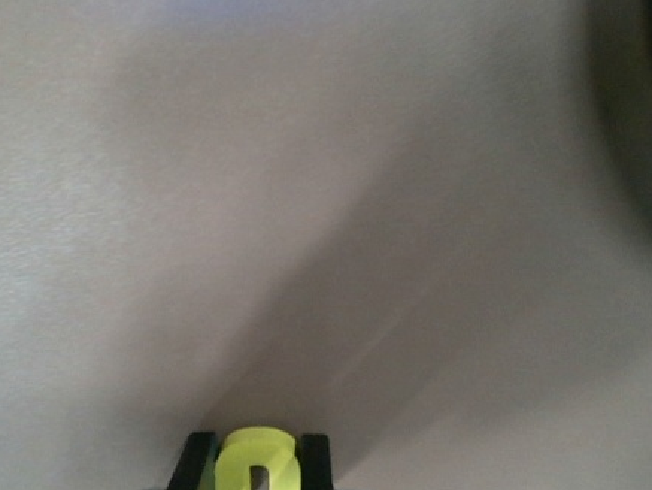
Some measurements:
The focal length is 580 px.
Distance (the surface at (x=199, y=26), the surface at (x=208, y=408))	9.9cm
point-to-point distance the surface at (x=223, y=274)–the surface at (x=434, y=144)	6.5cm
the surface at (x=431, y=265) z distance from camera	15.8cm
